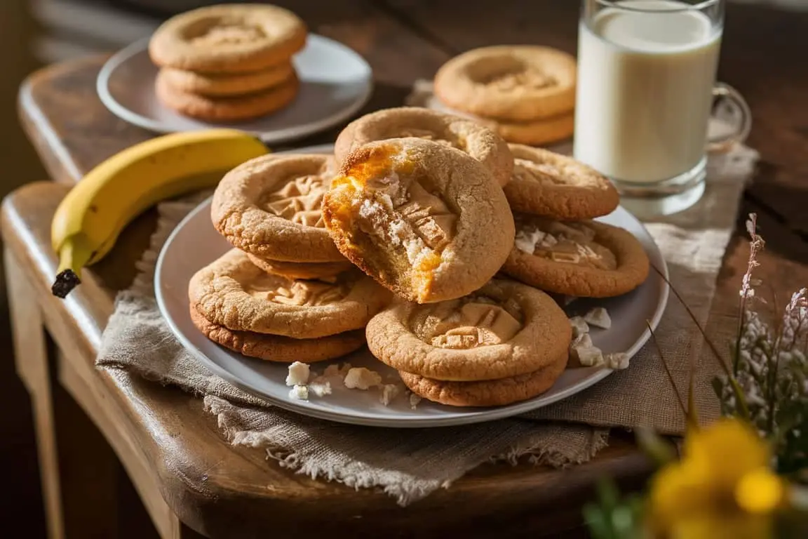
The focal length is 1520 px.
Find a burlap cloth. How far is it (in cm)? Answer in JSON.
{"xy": [456, 446], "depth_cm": 66.7}
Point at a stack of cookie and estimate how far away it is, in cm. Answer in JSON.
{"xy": [415, 253], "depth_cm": 67.5}
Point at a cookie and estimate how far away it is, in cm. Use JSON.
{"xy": [473, 335], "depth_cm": 67.4}
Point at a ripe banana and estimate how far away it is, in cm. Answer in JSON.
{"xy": [138, 191], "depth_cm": 84.8}
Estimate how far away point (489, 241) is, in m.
0.674
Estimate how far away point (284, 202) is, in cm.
74.6
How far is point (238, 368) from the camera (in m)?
0.694
